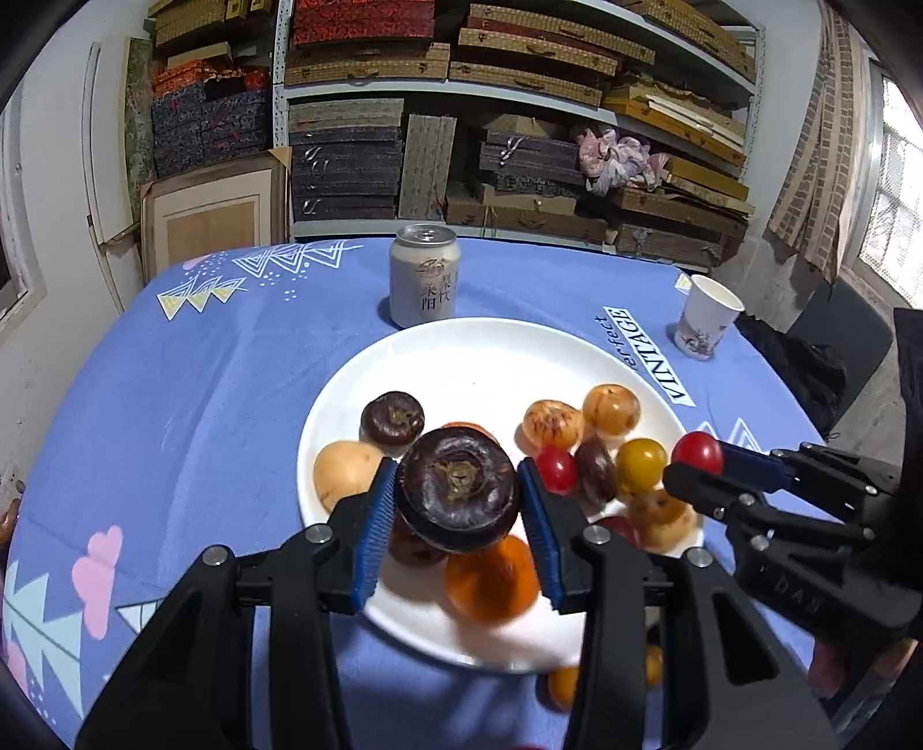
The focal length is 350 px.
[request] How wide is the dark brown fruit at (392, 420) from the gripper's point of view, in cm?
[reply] 3.9 cm
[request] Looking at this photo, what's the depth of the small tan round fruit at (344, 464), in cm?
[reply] 17.0 cm
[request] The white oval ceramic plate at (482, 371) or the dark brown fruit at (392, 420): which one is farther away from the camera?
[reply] the white oval ceramic plate
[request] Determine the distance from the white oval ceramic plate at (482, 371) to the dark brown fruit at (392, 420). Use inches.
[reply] 3.9 in
